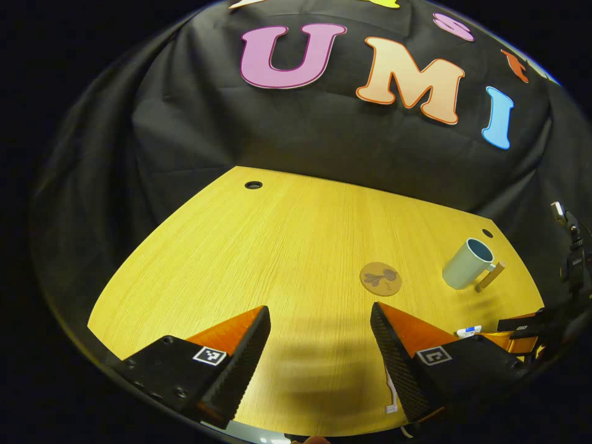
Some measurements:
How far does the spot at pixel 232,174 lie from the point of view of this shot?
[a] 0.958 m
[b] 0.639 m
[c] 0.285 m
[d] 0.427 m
[b] 0.639 m
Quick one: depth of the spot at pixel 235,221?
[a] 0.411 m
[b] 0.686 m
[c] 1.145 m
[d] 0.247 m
[a] 0.411 m
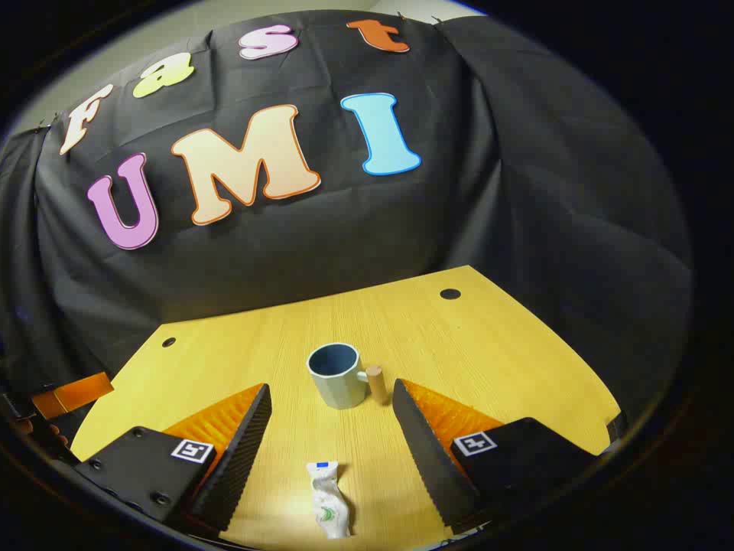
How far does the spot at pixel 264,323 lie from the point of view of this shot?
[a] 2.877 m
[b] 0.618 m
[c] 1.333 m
[b] 0.618 m
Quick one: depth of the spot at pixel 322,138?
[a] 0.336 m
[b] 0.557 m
[b] 0.557 m
